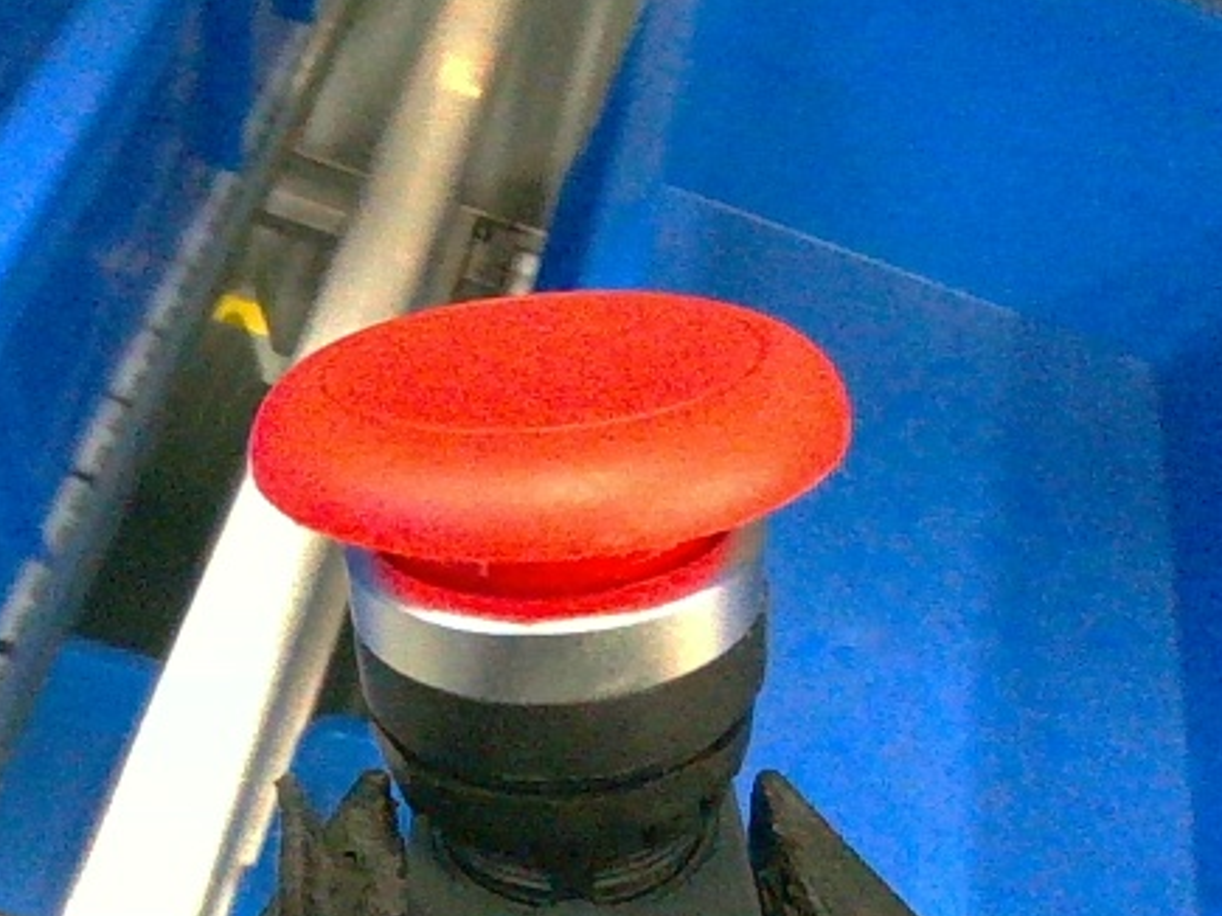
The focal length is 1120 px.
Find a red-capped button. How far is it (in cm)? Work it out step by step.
Pixel: (535, 442)
Endpoints: (254, 443), (846, 443)
Apparent span = 846 - 254 = 592 px
Real span ~ 3.9 cm
Depth = focal length * real span / apparent span = 1120 * 3.9 / 592 = 7.4 cm
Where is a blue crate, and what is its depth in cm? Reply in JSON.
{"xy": [1136, 835], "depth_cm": 43.1}
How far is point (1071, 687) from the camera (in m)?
0.454
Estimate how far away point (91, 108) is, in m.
0.262
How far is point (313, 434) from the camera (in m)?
0.073
